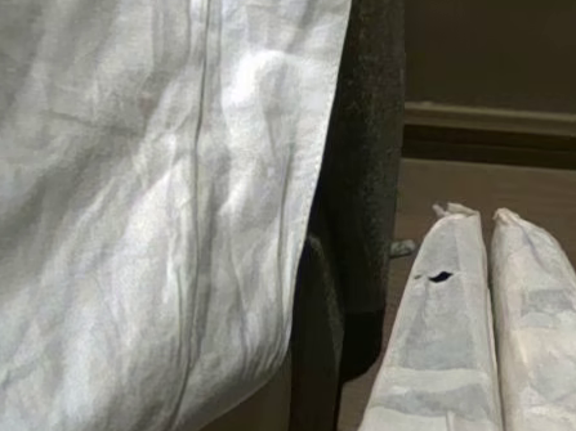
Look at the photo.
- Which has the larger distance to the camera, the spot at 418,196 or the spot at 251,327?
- Looks like the spot at 418,196.
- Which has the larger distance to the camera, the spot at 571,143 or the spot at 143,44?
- Looks like the spot at 571,143.
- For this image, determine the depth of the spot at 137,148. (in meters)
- 0.210 m from the camera.
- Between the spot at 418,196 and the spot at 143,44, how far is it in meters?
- The distance is about 0.664 m.
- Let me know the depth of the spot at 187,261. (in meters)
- Looks like 0.206 m.
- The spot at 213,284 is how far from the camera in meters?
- 0.216 m or so.
